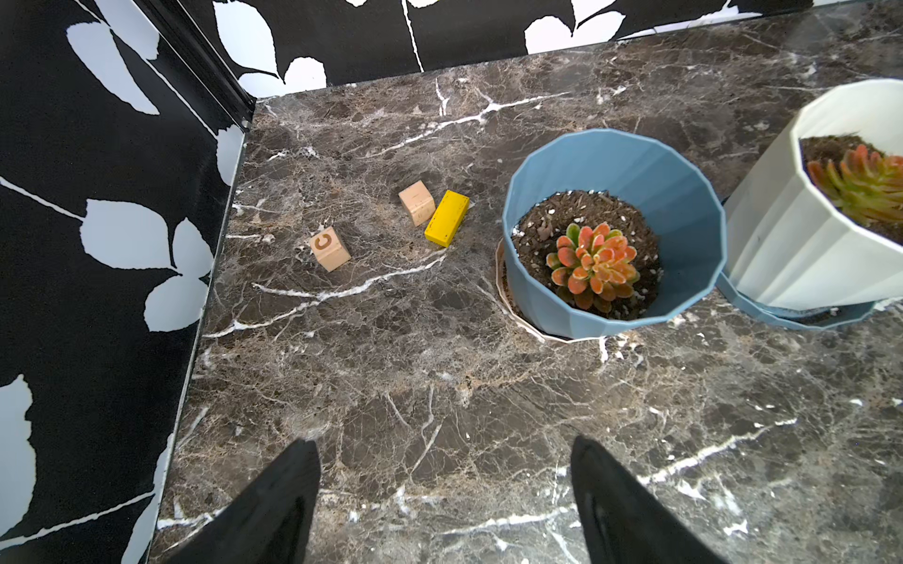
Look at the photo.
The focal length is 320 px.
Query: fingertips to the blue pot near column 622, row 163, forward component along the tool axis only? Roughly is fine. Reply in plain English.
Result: In the pointing direction, the distance still to close between the jaws and the blue pot near column 622, row 163 is 193 millimetres.
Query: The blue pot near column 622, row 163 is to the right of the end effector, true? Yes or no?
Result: yes
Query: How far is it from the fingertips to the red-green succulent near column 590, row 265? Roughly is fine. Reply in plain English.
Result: The distance separating the red-green succulent near column 590, row 265 from the fingertips is 178 millimetres.
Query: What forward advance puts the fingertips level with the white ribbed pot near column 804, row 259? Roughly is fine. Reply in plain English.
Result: The axial distance from the jaws to the white ribbed pot near column 804, row 259 is 138 millimetres.
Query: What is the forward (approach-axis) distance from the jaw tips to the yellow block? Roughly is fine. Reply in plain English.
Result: The gripper's remaining advance to be level with the yellow block is 276 millimetres.
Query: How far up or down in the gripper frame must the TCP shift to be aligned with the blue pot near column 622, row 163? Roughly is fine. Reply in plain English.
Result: In the gripper's frame, the blue pot near column 622, row 163 sits relative to its pointing line, up or down, at 49 millimetres up.
